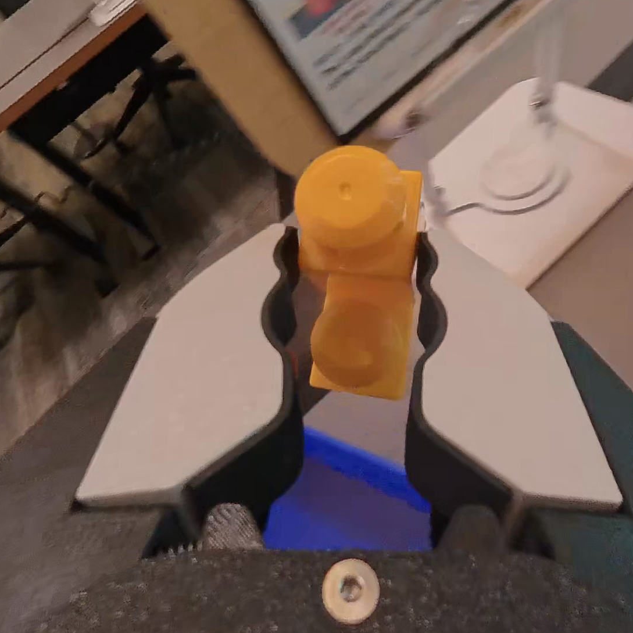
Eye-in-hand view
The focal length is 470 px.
I'm checking: point (x=137, y=147) further than 2.9 m from the camera?
No
State how much farther from the camera point (x=90, y=224) is than point (x=433, y=339). Use m.
2.02
Quick one: depth of point (x=146, y=255)? Use m.
1.80
